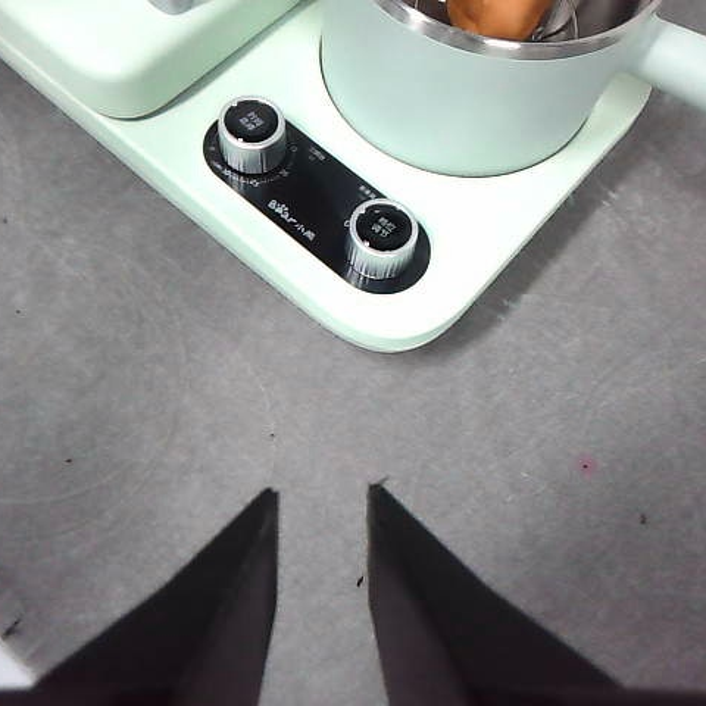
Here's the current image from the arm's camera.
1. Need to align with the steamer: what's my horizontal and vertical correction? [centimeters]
right by 6.7 / up by 7.1
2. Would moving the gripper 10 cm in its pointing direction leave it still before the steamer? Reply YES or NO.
YES
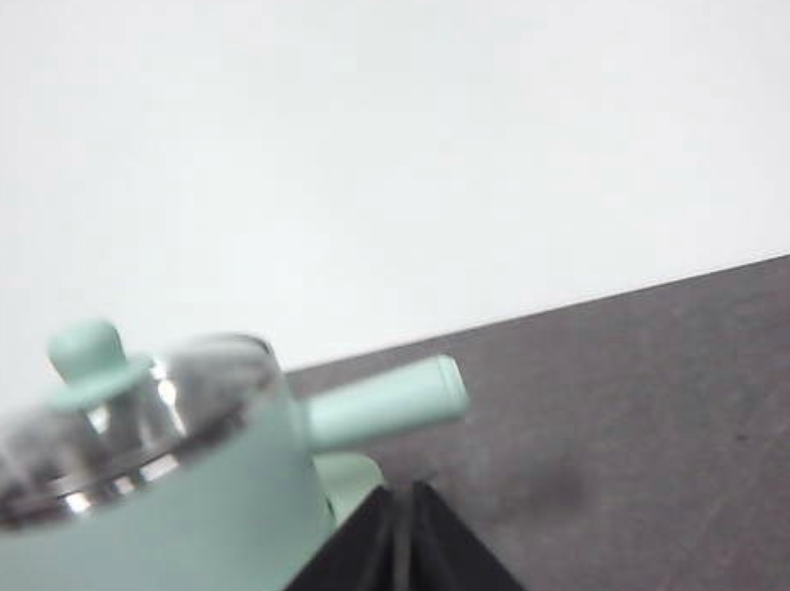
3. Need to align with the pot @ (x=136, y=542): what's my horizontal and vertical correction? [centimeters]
left by 10.3 / down by 11.7
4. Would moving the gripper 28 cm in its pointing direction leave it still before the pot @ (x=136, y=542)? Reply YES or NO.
NO
